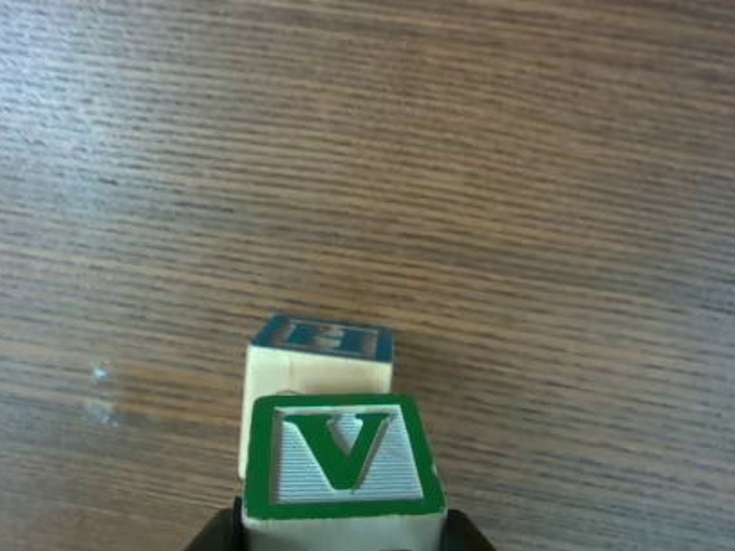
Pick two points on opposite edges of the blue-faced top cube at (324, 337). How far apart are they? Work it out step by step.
Real span ≈ 2.9 cm
Edges: (262, 329), (393, 346)
Apparent span = √((393 - 262)² + (346 - 329)²) = 132 px
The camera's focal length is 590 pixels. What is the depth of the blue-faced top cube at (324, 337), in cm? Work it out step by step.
Depth = focal length · real span / apparent span = 590 · 2.9 / 132 = 13.0 cm
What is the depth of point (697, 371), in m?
0.14
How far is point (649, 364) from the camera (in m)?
0.14
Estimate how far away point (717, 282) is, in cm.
14.0
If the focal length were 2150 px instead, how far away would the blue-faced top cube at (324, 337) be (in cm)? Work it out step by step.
Depth = focal length · real span / apparent span = 2150 · 2.9 / 132 = 47.2 cm
